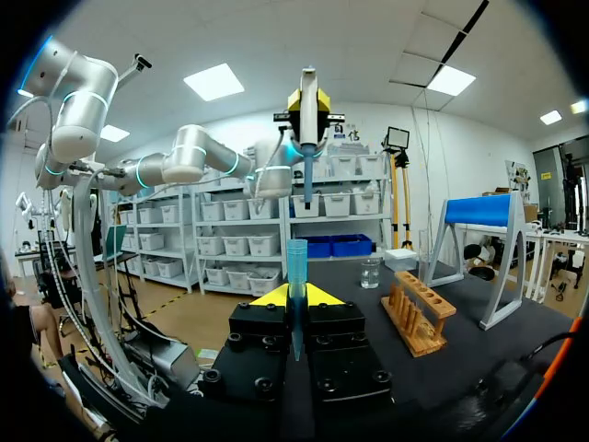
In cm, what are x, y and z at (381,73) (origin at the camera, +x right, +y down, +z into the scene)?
(100.8, -172.5, 173.8)

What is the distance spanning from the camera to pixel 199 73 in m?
1.53

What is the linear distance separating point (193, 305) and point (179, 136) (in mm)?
2068

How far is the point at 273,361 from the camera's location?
62 mm

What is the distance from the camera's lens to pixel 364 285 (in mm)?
572

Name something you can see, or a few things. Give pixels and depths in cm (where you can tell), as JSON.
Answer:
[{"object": "rack", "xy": [419, 318], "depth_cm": 25.3}, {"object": "beaker", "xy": [370, 273]}]

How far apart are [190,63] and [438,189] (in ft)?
11.93

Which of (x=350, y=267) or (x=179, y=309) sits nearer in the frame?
(x=350, y=267)

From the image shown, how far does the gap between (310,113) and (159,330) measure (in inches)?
79.78

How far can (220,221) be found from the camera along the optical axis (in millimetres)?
2172

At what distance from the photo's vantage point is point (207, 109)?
241.6cm

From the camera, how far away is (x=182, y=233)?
219.1 cm

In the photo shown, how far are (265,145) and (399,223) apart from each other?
2.40 m

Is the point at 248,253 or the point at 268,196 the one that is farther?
the point at 248,253

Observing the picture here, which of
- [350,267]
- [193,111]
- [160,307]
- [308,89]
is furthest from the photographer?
[193,111]

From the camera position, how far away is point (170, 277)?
2351mm

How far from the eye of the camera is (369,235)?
248.6 cm

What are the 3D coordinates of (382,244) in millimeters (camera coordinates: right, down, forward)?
(1055, 371, 2272)
